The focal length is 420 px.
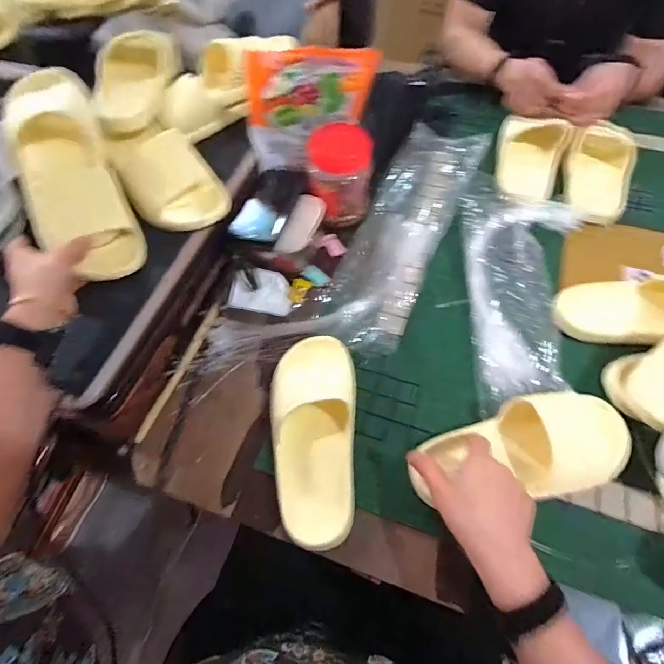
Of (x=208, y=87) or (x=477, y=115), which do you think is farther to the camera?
(x=477, y=115)

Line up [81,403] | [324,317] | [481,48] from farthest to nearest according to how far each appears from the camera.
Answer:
[481,48]
[324,317]
[81,403]

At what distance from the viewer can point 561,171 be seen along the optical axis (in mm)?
718

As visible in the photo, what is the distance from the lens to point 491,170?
72.9 centimetres

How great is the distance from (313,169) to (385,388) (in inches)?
13.48

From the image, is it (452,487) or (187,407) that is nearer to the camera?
(452,487)

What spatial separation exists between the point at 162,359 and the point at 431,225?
0.441 metres

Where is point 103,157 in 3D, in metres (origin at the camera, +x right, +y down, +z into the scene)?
(-0.306, -0.234, 0.560)

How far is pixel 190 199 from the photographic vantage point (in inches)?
21.75

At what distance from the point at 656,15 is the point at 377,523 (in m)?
1.077

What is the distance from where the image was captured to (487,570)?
361mm

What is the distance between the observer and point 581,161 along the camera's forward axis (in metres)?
0.709

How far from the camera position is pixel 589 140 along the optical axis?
27.84 inches

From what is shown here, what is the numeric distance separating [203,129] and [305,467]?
0.504 m

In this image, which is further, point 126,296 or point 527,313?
point 527,313

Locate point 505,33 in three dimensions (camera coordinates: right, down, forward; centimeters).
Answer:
(39.7, -68.5, 95.9)

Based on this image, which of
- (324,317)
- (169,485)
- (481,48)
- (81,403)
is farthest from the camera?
(481,48)

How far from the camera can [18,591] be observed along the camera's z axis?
0.931 feet

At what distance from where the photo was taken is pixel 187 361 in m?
0.579

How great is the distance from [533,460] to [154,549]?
95.5cm

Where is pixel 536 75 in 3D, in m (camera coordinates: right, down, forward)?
(0.336, -0.422, 0.687)

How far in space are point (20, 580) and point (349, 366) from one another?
0.376 meters

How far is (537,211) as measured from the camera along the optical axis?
2.170 ft
